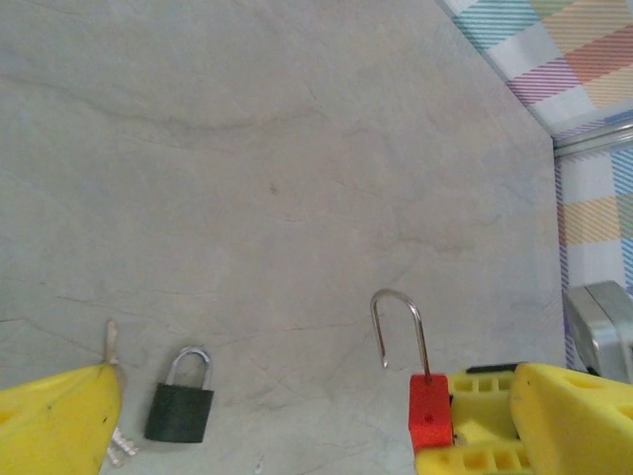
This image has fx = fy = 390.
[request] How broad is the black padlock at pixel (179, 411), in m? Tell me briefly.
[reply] Something like 0.031 m.
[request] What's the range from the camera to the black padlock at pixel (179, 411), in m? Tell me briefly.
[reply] Depth: 0.210 m.
